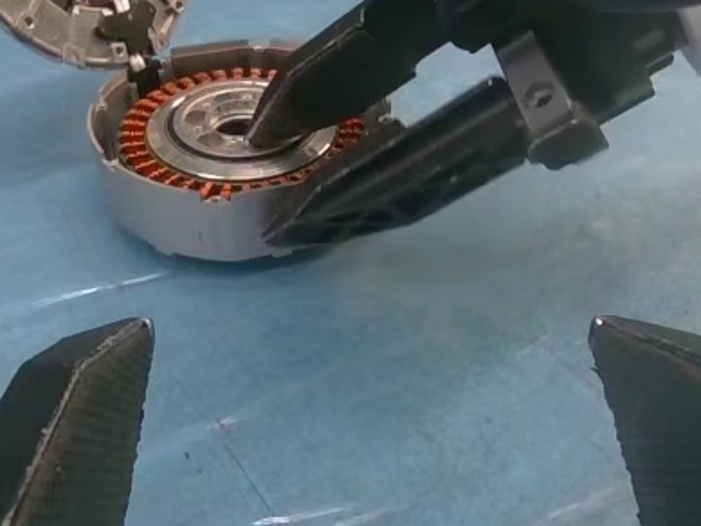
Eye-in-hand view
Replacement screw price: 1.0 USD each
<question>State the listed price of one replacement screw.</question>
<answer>1.0 USD</answer>
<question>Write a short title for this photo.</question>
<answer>Gripper Holding a Round Metal Housing</answer>
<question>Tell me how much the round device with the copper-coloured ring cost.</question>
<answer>The photo doesn't show what it cost, so I can't tell.</answer>
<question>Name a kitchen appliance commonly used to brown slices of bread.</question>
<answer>A toaster</answer>
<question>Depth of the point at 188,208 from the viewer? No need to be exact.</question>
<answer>Approx. 20 cm.</answer>
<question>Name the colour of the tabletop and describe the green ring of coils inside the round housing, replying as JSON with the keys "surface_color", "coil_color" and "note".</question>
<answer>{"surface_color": "blue", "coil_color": "orange-copper", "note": "The ring of coils is not green; it is orange-copper."}</answer>
